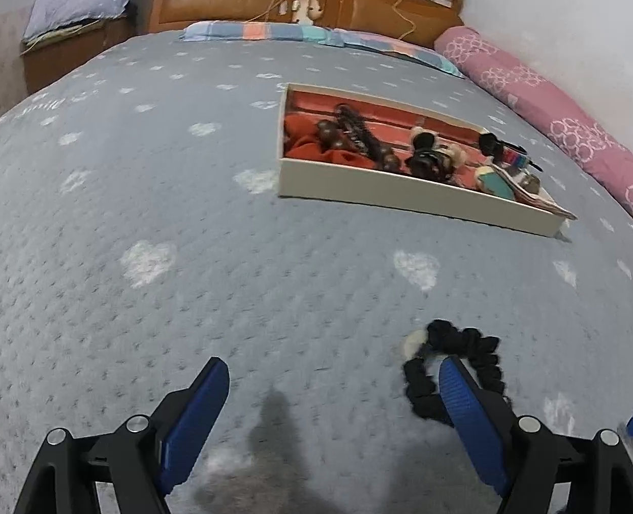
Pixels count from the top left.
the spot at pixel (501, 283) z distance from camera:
23cm
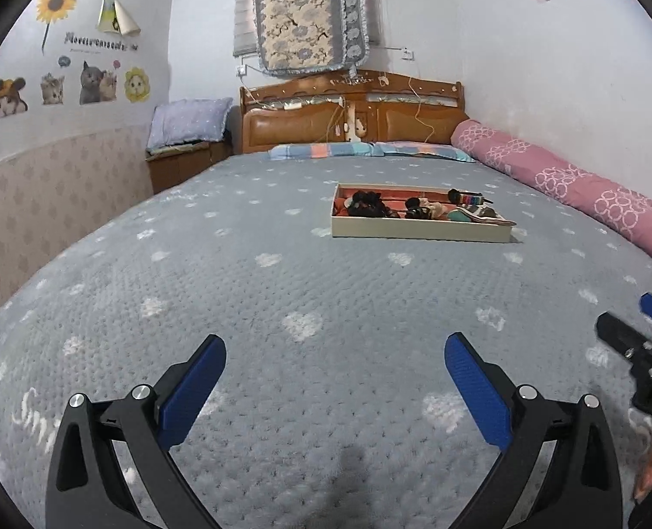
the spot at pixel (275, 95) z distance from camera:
176cm
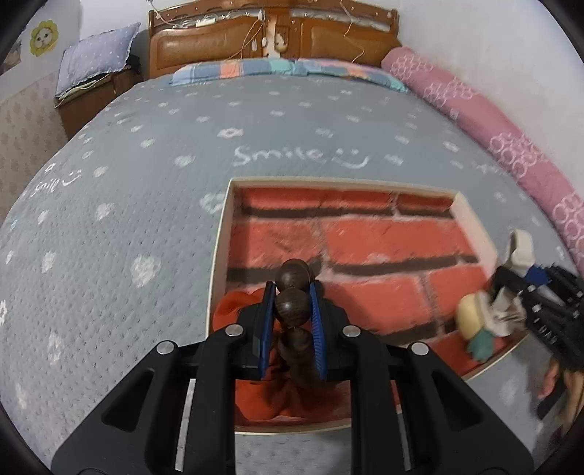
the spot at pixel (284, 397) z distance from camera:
11cm
